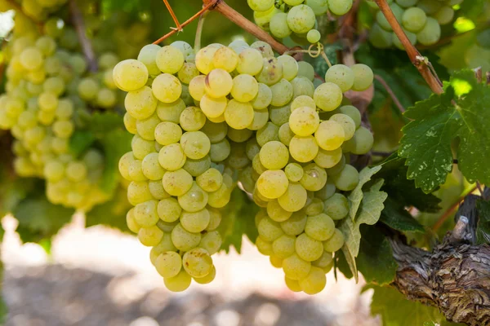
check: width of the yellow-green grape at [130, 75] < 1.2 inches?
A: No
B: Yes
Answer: B
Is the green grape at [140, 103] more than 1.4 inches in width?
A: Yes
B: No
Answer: B
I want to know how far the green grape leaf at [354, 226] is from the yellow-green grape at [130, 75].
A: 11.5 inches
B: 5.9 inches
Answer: B
